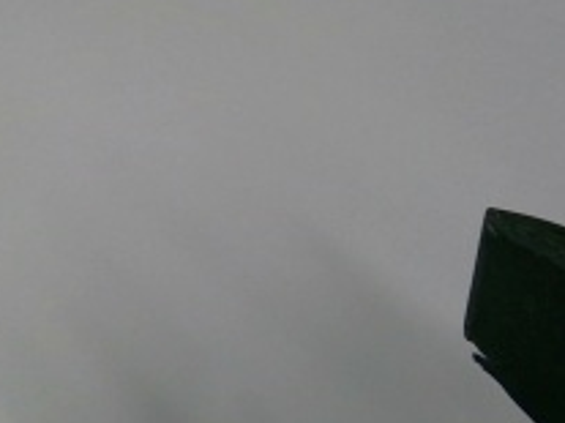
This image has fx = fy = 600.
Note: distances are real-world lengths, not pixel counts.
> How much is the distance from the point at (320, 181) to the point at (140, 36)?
128 millimeters.
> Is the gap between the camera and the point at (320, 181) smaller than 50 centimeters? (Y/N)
Y.
